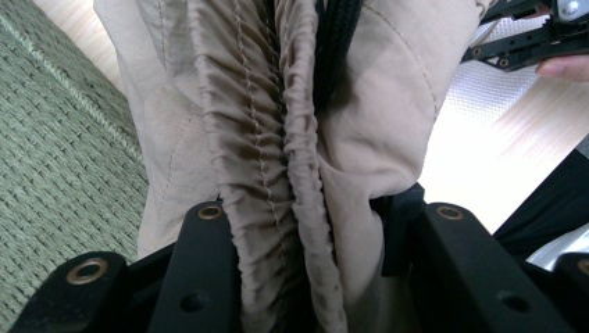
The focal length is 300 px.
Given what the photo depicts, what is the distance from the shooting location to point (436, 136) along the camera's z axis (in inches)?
11.80

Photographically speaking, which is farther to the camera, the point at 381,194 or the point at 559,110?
the point at 559,110

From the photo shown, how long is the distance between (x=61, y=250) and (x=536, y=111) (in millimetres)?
485

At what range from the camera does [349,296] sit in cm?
7.0

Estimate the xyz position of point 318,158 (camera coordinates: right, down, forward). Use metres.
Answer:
(0.006, -0.002, 0.070)

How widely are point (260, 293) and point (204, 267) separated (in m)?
0.013

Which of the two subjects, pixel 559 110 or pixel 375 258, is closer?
pixel 375 258

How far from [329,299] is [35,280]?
33.7cm

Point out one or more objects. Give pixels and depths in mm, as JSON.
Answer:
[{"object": "gathered elastic waistband", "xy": [278, 139], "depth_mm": 74}]

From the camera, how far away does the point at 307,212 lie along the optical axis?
0.067m

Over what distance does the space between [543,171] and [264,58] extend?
1.132 ft

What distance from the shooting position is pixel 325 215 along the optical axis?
69 millimetres

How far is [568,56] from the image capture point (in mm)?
210

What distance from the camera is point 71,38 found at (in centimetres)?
29.5

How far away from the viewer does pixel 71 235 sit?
0.282 metres

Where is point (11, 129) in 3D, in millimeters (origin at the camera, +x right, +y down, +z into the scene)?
(-270, -35, 286)

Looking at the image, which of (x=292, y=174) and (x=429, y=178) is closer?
(x=292, y=174)

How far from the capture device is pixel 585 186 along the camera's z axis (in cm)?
36.7
